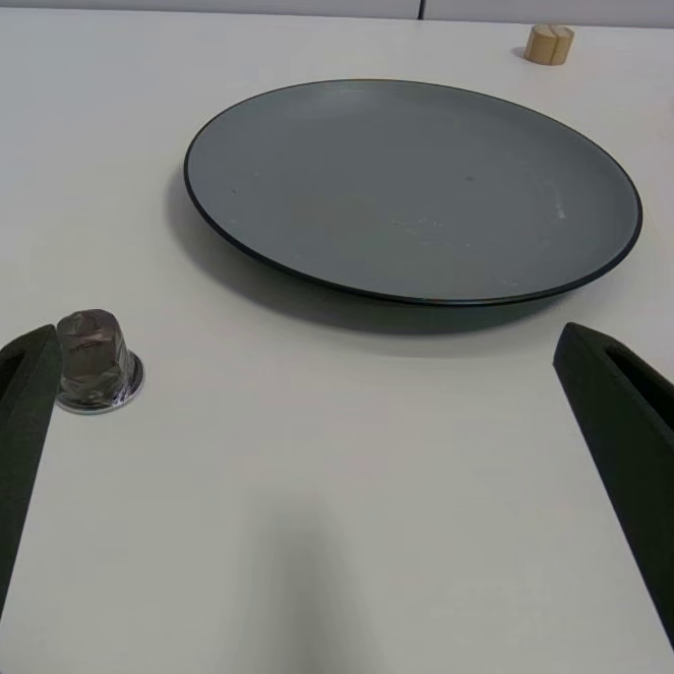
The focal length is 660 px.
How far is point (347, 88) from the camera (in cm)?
41.0
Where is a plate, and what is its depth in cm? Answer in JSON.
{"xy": [415, 188], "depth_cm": 34.8}
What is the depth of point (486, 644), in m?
0.181
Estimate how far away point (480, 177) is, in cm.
35.7
